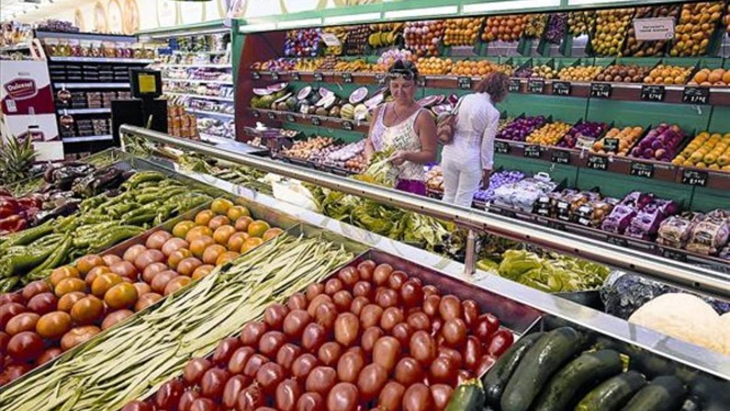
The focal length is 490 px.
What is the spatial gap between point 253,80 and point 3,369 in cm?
715

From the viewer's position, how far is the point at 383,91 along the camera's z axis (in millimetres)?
6449

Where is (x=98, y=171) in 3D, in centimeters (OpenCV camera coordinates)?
(-186, -24, 342)

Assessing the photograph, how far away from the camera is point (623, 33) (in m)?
4.24

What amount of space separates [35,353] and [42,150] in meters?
6.03

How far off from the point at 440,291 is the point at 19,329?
150cm

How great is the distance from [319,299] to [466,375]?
0.53 meters

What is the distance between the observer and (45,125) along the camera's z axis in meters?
6.64

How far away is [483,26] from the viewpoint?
17.1 feet

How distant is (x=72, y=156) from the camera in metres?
7.24

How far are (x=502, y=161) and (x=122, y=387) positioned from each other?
4.56m

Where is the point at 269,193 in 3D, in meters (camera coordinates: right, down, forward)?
(-0.55, -0.07, 2.82)

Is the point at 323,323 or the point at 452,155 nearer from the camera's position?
the point at 323,323

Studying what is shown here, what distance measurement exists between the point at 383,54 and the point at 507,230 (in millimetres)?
5503

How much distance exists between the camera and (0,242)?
8.59 ft

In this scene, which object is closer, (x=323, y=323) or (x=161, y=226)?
(x=323, y=323)

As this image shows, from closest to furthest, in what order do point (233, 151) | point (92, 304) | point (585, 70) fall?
point (92, 304) → point (233, 151) → point (585, 70)

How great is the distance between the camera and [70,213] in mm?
3012

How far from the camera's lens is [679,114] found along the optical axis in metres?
4.22

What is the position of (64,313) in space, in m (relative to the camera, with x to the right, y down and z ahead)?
(-1.12, 0.40, 1.82)

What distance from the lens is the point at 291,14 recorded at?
7.06 m

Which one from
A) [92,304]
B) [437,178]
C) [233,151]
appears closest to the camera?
[92,304]
